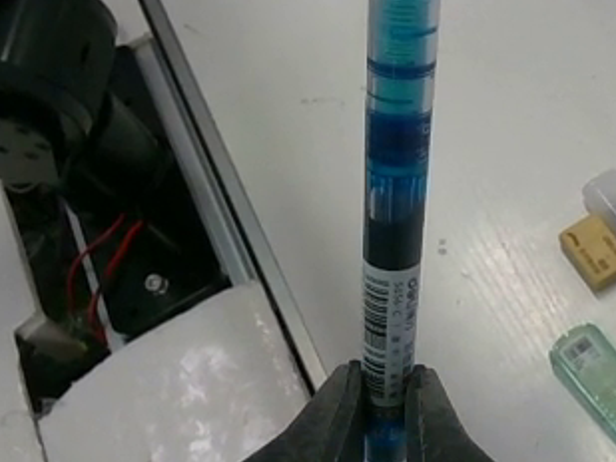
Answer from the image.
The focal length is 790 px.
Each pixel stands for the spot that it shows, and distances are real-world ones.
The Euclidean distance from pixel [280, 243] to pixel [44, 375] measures 15.4 centimetres.
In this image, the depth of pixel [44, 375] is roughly 46.1 centimetres.
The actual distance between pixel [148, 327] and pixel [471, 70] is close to 23.2 centimetres.
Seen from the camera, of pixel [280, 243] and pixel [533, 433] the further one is pixel [280, 243].
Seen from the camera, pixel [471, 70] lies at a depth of 44.8 centimetres.
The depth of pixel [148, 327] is 44.3 centimetres.
